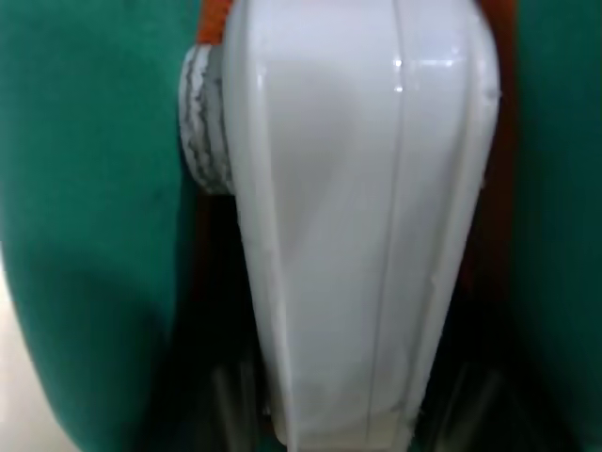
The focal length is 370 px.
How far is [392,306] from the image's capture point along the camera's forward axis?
2.19 inches

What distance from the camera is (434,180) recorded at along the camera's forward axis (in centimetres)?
5.1

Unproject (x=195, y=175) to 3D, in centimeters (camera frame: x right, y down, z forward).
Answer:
(-1.7, -0.8, 5.8)

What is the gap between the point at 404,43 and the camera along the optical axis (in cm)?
4.8

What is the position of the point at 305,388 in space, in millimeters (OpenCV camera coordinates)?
(1, 27, 63)

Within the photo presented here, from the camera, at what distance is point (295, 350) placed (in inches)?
2.31

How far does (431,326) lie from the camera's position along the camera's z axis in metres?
0.057

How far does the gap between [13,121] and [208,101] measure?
2.8 cm

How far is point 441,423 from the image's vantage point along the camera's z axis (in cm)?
6.1

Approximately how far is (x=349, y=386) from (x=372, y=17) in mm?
57

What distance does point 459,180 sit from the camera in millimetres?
51

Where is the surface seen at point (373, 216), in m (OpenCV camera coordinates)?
(0.010, -0.002, 0.052)

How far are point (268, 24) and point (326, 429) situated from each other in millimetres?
68

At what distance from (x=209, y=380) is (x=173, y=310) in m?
0.014

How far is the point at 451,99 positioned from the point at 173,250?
4.6cm

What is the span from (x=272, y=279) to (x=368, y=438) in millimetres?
40

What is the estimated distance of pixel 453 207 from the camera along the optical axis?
2.03 inches

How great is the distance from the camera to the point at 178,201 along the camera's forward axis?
0.192ft
